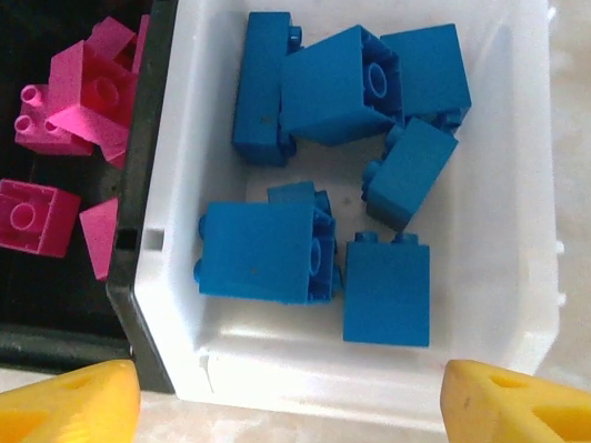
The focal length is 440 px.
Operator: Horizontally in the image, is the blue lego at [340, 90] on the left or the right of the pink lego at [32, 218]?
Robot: Right.
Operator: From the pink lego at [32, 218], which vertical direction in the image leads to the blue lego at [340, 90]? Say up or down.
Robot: Up.
